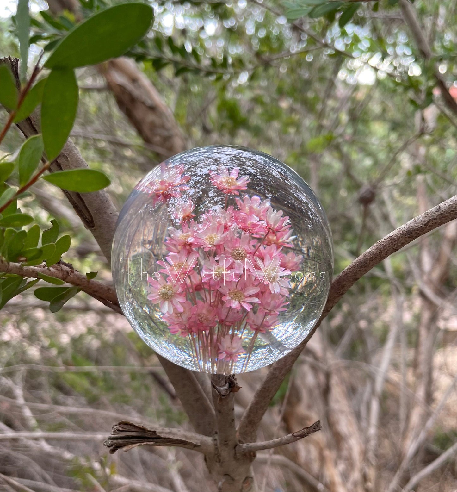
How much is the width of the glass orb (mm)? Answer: 79 millimeters
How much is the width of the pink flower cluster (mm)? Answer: 53 millimeters
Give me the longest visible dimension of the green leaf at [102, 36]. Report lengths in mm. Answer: 31 millimeters
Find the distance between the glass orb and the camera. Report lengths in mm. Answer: 217 millimeters
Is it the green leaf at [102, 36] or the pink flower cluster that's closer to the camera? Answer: The green leaf
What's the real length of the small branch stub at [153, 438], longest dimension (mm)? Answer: 38 millimeters
